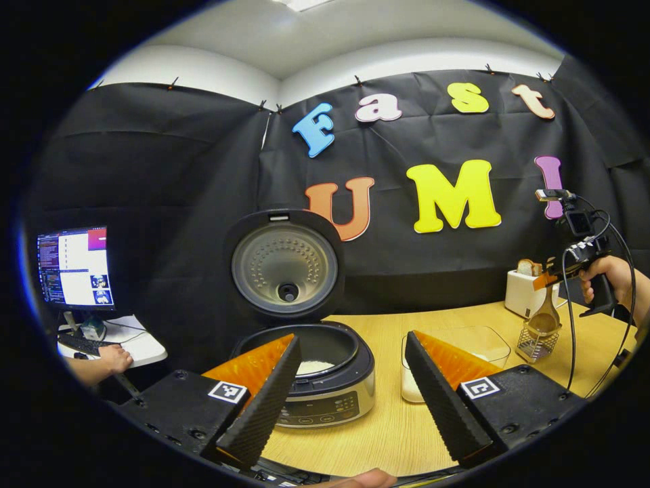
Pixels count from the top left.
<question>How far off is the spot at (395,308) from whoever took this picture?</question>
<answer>0.778 meters</answer>
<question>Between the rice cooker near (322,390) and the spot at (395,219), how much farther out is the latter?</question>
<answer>0.579 meters</answer>
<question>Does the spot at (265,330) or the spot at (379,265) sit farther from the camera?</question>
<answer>The spot at (379,265)</answer>
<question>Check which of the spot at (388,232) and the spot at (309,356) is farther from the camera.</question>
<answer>The spot at (388,232)</answer>
